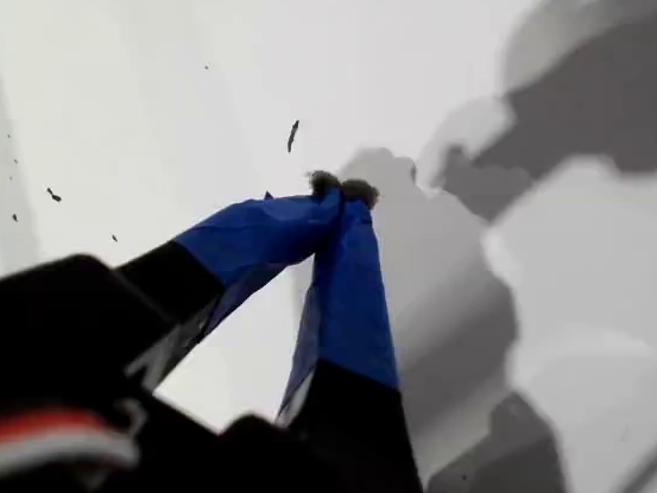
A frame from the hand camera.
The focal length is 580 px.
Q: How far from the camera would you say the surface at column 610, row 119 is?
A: 16.1 cm
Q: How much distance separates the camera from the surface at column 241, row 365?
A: 22.7 cm
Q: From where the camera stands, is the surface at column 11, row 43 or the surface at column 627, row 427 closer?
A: the surface at column 627, row 427
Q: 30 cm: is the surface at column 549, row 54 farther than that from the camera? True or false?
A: false
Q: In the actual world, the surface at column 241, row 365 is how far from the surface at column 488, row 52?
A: 14.2 cm
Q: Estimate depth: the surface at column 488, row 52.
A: 17.3 cm
